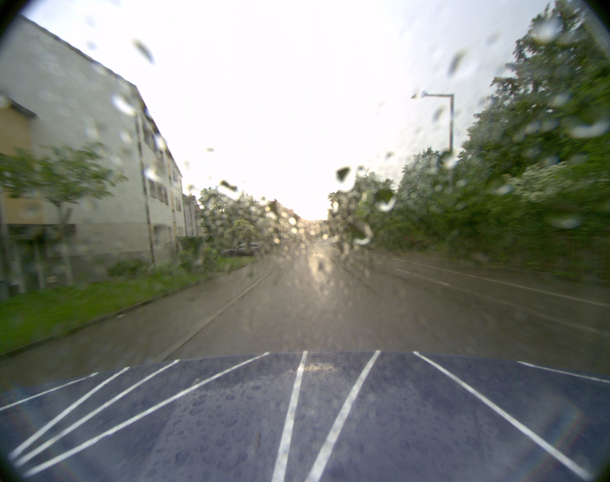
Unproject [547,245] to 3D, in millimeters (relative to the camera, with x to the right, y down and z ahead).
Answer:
(7153, 131, 6275)

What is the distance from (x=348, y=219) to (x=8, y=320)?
1413 inches

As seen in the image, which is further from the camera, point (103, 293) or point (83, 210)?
point (83, 210)

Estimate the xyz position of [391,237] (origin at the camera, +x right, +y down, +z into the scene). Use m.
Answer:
(7.38, -0.27, 18.23)

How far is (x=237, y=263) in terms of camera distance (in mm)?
14256

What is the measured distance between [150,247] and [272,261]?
9395mm

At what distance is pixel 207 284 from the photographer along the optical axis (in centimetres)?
857

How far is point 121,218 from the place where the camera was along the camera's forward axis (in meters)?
9.54

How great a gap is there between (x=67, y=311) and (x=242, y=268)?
879 cm

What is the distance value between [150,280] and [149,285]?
1791mm

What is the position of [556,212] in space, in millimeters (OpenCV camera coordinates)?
(6980, -779, 5925)

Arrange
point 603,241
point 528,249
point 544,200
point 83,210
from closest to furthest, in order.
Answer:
point 603,241, point 544,200, point 528,249, point 83,210

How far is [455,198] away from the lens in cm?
959

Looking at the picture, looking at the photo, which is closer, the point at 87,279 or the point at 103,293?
the point at 103,293

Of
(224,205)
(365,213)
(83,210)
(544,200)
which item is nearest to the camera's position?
(544,200)

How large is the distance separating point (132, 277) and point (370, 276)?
367 inches

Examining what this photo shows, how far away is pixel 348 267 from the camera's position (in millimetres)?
12609

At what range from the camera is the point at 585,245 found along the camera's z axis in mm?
5366

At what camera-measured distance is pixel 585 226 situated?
17.6 feet

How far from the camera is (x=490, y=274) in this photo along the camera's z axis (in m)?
8.04

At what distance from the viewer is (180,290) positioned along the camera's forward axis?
6936 mm

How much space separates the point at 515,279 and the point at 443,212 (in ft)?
13.5

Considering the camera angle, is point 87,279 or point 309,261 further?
point 309,261
